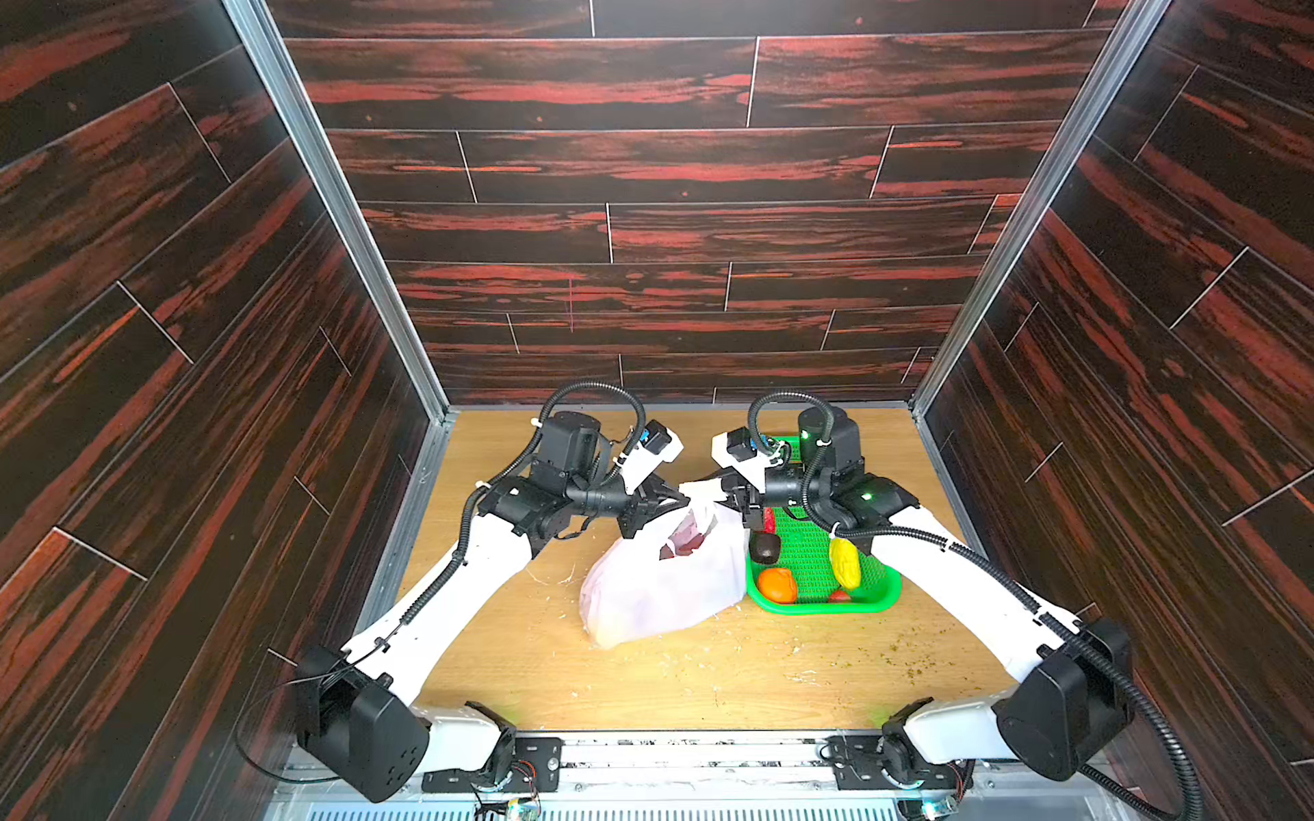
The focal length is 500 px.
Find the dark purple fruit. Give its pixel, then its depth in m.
(764, 549), 0.926 m
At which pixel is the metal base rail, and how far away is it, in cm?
(629, 776), 75.5 cm
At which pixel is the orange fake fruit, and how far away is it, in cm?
(778, 585), 86.7 cm
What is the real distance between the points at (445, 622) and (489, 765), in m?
0.323
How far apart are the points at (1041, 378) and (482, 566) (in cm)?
94.0
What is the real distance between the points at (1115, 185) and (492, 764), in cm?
118.8
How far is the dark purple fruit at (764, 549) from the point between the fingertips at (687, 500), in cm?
29.4
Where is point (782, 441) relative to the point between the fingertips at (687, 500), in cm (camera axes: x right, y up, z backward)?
10.8, 8.0, 9.9
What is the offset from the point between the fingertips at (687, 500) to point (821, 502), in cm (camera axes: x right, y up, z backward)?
15.2, 0.7, 10.7
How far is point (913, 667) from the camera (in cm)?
84.4
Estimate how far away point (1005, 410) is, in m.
0.947
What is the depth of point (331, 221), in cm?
86.8
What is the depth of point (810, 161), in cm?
81.3
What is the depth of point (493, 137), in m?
0.792
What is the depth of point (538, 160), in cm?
80.8
